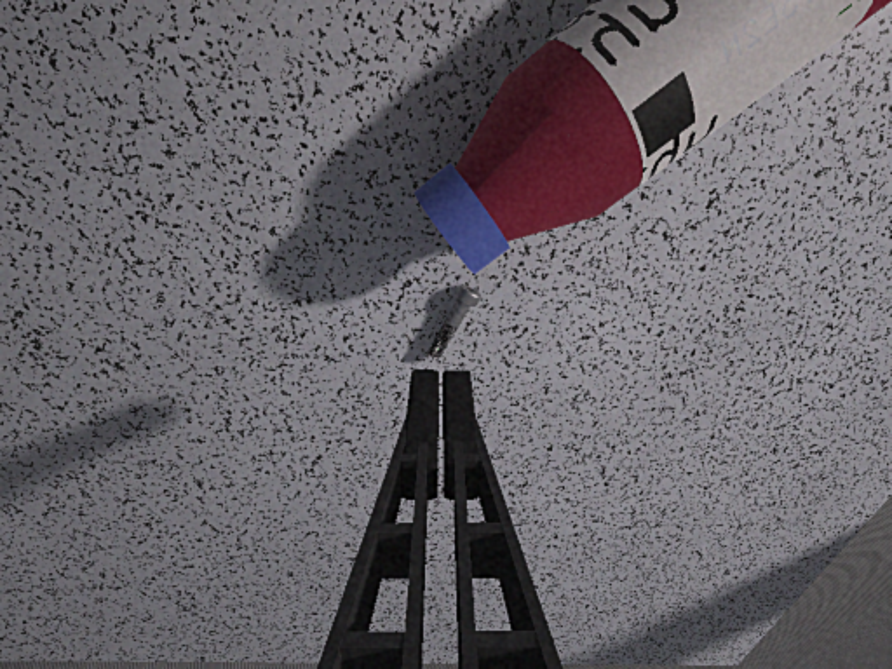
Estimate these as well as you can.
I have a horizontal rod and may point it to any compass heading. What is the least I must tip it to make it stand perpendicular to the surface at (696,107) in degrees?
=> 70°
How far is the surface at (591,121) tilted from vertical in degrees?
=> 77°
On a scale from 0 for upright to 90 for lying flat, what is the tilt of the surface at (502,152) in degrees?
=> 47°
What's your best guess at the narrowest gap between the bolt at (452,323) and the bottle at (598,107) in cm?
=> 1.5 centimetres
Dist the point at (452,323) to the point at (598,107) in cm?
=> 8.4 centimetres
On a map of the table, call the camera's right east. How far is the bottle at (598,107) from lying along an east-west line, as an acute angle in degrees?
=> 37°
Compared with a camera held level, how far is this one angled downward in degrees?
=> 63°
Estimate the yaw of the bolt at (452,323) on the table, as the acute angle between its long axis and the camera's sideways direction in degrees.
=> 62°
